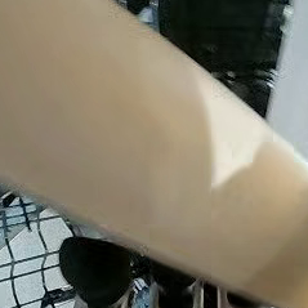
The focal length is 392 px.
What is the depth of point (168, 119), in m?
0.070
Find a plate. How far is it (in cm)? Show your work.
Position in the image: (83, 101)
Edges: (21, 192), (126, 12)
Apparent span = sqrt((126 - 21)**2 + (192 - 12)**2) = 208 px
Real span ~ 3.6 cm
Distance = focal length * real span / apparent span = 392 * 3.6 / 208 = 6.8 cm
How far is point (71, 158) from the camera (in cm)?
6.4
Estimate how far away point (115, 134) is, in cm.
6.6
